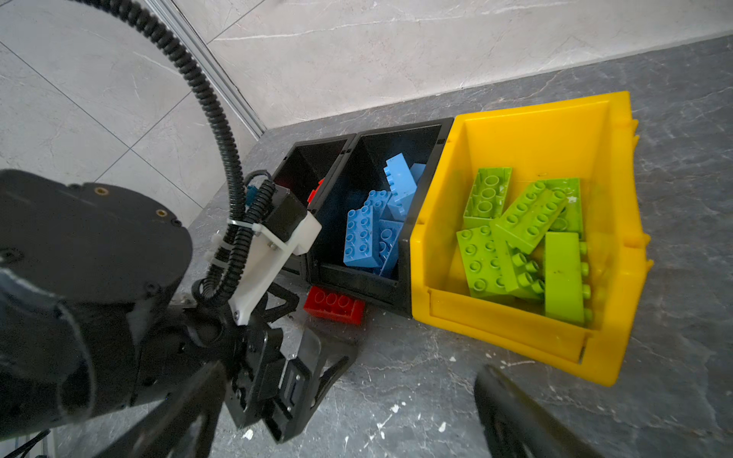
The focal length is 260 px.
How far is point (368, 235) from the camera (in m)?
0.257
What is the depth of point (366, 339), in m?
0.251
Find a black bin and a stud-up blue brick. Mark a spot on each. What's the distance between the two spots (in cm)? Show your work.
Black bin: at (418, 140), depth ≈ 27.6 cm
Stud-up blue brick: at (362, 244), depth ≈ 25.2 cm
Difference in the image plane ≈ 12.0 cm
Depth difference = 27.6 - 25.2 = 2.4 cm
Distance = √(difference in the image plane² + depth difference²) = √(12.0² + 2.4²) = 12.2 cm
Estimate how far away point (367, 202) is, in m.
0.313
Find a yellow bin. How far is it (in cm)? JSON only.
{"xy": [573, 137], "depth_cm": 21.5}
